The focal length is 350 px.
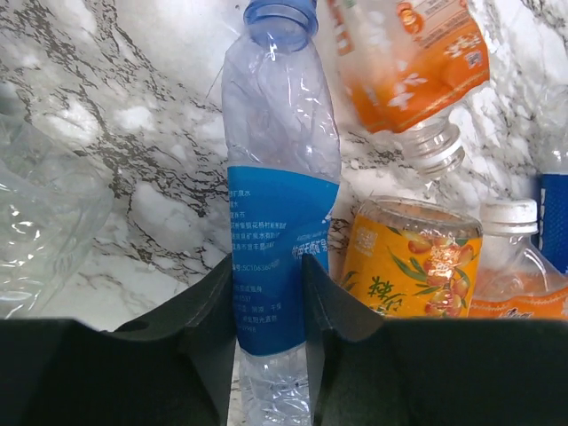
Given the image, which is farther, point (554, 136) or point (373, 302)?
point (554, 136)

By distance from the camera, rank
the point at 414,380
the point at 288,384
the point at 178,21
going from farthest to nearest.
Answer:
1. the point at 178,21
2. the point at 288,384
3. the point at 414,380

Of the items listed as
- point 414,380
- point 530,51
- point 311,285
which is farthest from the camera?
point 530,51

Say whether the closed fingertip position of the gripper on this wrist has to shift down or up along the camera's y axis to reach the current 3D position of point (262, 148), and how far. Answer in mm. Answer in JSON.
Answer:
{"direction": "up", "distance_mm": 45}

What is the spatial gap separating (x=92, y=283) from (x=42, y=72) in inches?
3.62

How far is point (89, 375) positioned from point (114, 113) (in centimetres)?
14.1

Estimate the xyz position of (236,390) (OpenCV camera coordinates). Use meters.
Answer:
(-0.028, 0.097, 0.194)

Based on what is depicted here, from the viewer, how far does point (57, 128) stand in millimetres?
145

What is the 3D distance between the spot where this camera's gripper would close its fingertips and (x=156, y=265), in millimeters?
60

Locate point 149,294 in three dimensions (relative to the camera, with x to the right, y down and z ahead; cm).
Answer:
(-6.7, 3.7, 16.8)

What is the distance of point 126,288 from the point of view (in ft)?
0.54

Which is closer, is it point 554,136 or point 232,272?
point 232,272

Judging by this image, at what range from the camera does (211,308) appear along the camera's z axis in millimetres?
88

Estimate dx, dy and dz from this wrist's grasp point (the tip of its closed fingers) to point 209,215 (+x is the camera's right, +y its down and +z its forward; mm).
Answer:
(-32, -20, 26)

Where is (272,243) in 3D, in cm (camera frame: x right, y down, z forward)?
(-0.5, 0.9, 12.5)

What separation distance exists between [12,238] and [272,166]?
8.0cm

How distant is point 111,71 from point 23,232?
0.303 ft

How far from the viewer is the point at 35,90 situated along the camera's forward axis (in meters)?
0.14

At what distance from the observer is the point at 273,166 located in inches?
5.07

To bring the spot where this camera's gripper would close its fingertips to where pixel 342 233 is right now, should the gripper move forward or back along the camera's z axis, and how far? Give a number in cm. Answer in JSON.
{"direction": "forward", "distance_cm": 5.8}

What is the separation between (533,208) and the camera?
7.79 inches

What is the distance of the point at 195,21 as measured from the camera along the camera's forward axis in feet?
0.53

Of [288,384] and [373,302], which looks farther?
[373,302]

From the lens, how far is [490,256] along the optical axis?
20.5 cm

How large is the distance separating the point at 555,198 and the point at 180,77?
0.26 m

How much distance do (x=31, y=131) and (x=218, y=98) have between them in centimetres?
7.9

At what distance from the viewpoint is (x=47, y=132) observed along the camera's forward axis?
144mm
